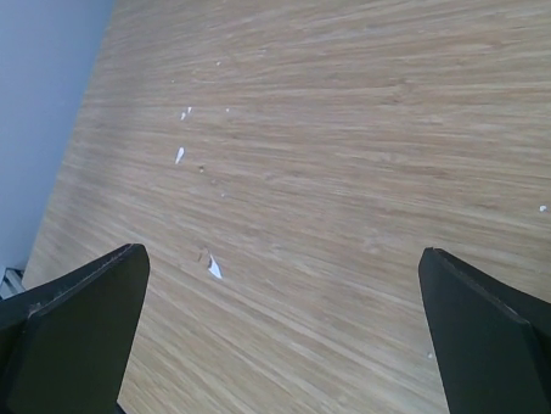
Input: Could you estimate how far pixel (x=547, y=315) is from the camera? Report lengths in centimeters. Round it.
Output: About 9 cm from the camera.
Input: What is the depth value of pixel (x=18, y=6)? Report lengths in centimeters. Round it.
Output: Roughly 70 cm.
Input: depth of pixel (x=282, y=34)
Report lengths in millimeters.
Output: The depth is 371 mm.
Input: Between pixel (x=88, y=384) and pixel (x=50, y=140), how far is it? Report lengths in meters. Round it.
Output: ~0.73 m
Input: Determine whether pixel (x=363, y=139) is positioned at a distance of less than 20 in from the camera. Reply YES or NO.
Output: YES
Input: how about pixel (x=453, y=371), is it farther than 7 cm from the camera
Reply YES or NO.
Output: YES
